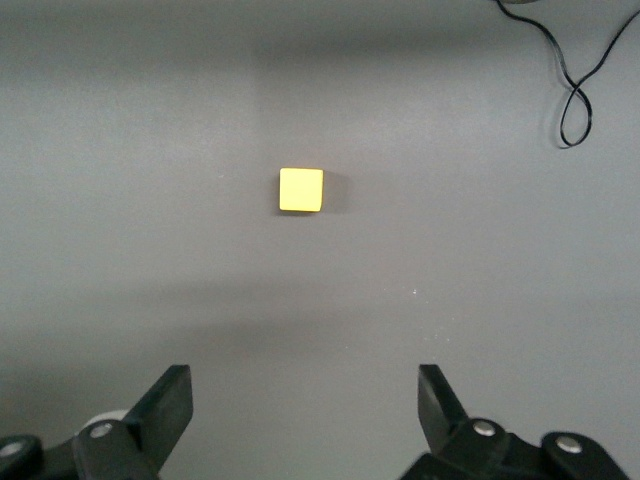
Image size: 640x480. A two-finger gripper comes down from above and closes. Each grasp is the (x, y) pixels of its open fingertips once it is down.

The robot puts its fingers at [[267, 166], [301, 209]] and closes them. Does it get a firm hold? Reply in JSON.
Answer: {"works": false, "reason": "finger_hits_object"}

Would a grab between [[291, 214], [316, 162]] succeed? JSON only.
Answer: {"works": true}

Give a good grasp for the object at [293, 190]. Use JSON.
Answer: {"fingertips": [[275, 188], [330, 189]]}

